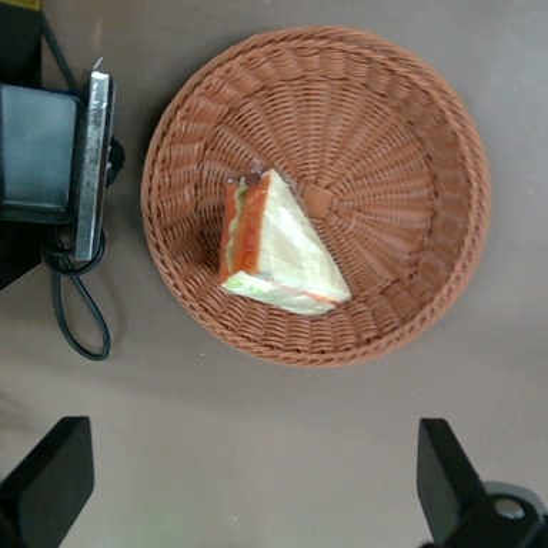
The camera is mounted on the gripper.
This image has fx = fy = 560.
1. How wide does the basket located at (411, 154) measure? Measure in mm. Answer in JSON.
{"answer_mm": 290}
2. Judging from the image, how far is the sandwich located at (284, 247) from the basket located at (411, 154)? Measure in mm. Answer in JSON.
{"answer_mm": 146}
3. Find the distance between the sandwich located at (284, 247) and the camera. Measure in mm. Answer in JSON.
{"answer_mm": 438}
